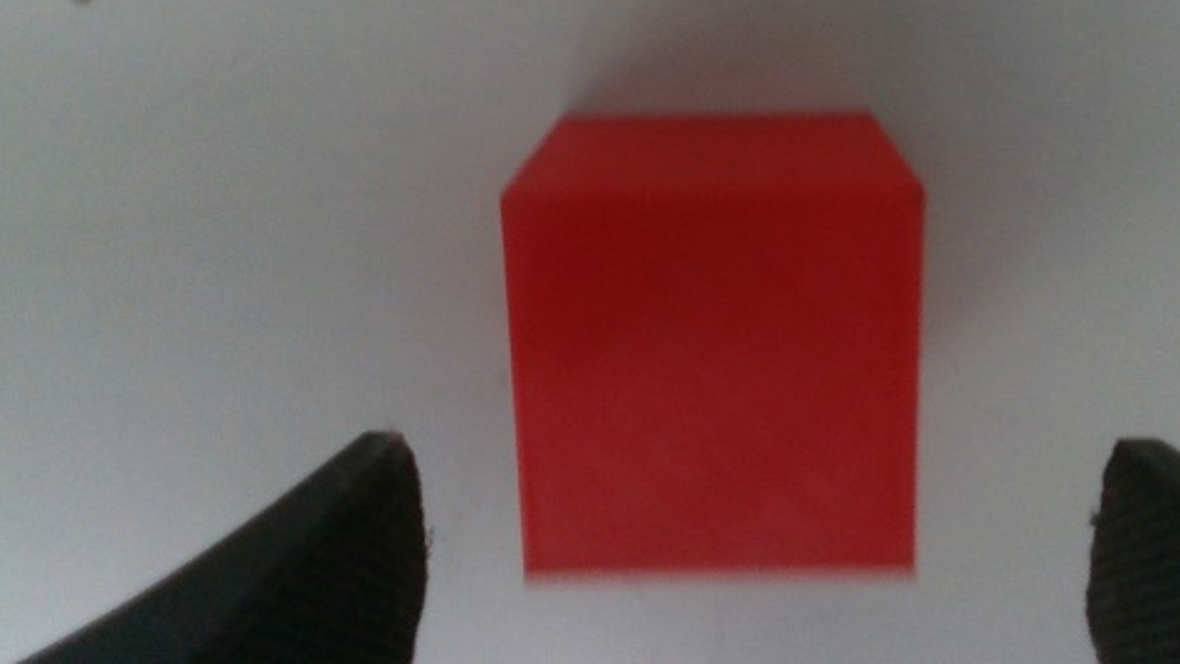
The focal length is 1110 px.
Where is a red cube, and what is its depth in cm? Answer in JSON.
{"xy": [717, 344], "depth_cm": 13.9}
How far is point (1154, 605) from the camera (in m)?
0.104
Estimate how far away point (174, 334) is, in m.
0.185
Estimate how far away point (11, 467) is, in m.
0.191
